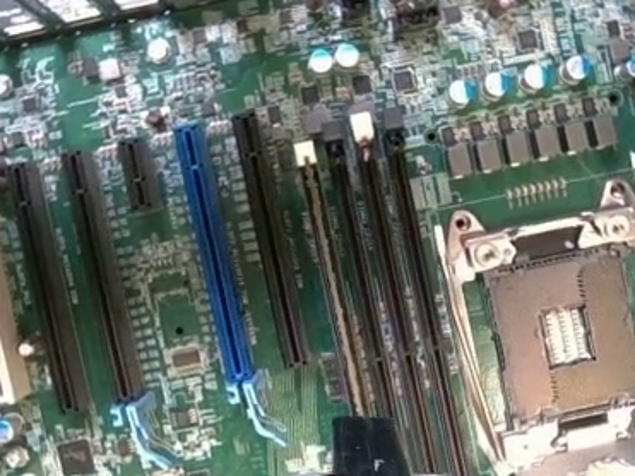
Depth reading at the open CPU socket seen at (569, 333)?

24.1 cm.

pixel (28, 0) or pixel (219, 374) nearer to camera

Pixel (28, 0).

Is pixel (396, 235) nearer than 20 cm to the camera or not? Write 1 for yes and 0 for no.

0

